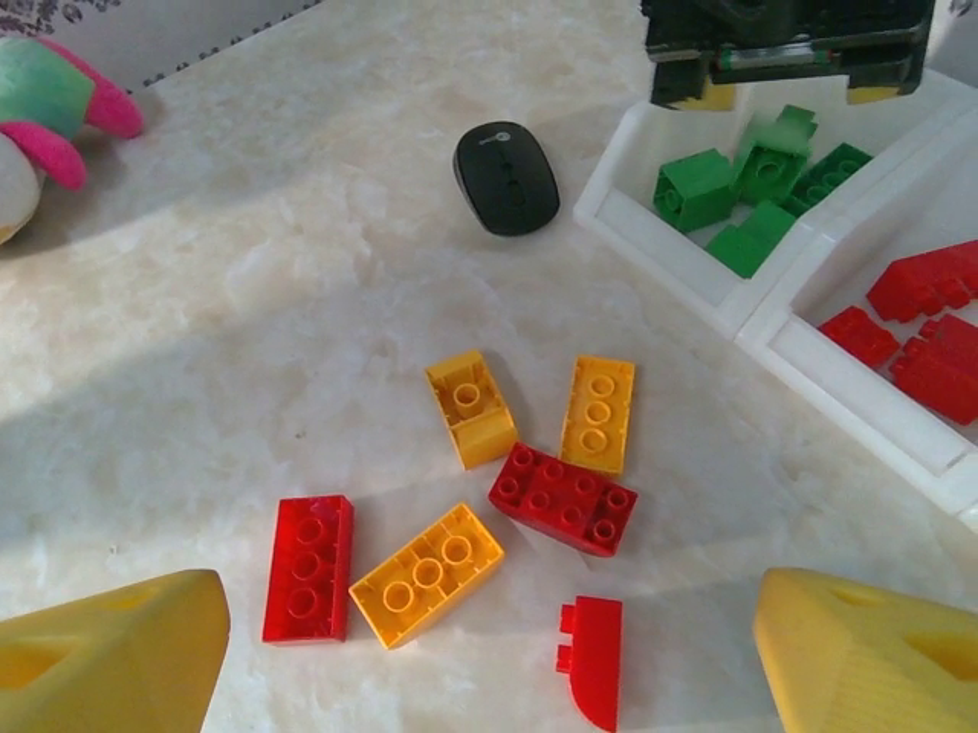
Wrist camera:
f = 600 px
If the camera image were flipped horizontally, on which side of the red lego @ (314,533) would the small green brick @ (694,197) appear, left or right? left
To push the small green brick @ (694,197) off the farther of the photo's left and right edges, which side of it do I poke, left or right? right
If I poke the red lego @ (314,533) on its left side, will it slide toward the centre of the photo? yes
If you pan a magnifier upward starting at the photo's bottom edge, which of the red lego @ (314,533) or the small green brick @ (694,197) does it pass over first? the red lego
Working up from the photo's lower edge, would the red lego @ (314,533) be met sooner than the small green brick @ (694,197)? yes
